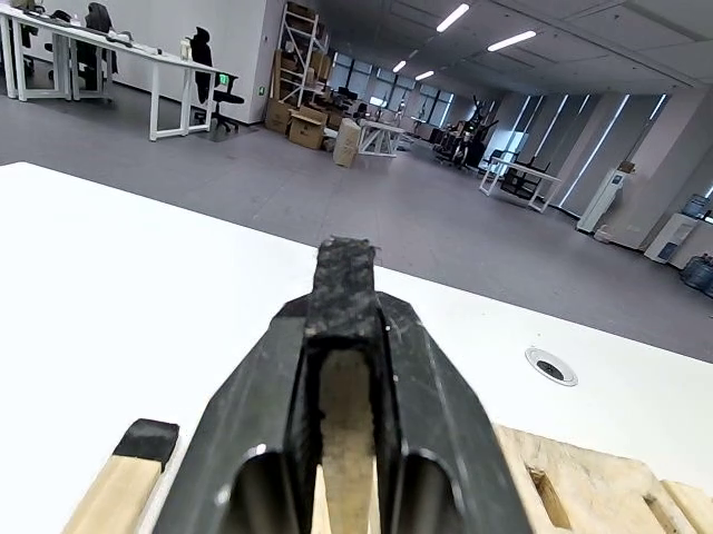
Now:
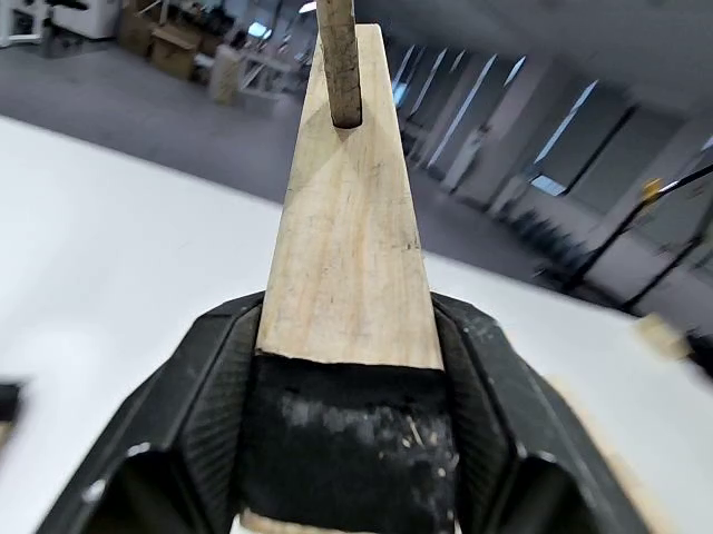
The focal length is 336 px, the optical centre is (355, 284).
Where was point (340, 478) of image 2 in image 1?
moved
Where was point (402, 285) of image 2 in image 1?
moved
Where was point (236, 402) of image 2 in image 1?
on the gripper
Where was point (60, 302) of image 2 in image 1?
[199, 361]
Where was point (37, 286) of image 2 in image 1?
[185, 347]
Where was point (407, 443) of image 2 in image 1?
moved
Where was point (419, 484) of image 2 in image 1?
moved
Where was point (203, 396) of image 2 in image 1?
on the gripper
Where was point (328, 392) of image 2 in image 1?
moved
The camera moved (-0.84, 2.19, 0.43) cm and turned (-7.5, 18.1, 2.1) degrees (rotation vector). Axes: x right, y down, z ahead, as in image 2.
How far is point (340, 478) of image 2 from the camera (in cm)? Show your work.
Match in image 1: it moved, so can't triangulate
Depth by eye ≈ 6.2 cm
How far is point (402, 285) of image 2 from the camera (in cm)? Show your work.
Match in image 1: it moved, so can't triangulate
Depth by eye ≈ 8.4 cm
